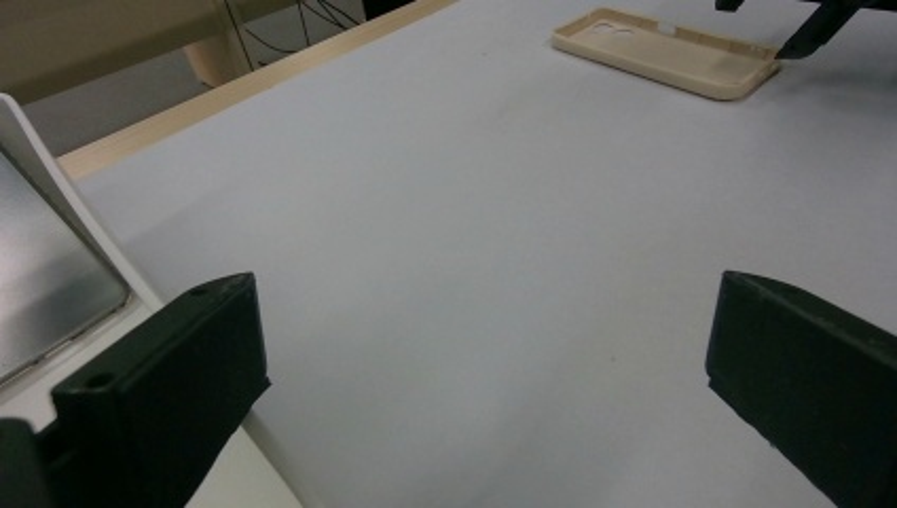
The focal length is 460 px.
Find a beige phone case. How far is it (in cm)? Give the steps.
Pixel: (714, 66)
Opposite edges: (559, 28), (766, 79)
Apparent size = sqrt((766 - 559)^2 + (79 - 28)^2) = 213 px
Real size ≈ 17.6 cm
Depth = focal length * real size / apparent size = 460 * 17.6 / 213 = 38.0 cm
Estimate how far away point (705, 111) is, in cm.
32.5
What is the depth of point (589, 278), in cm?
22.8
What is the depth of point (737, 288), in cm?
8.3
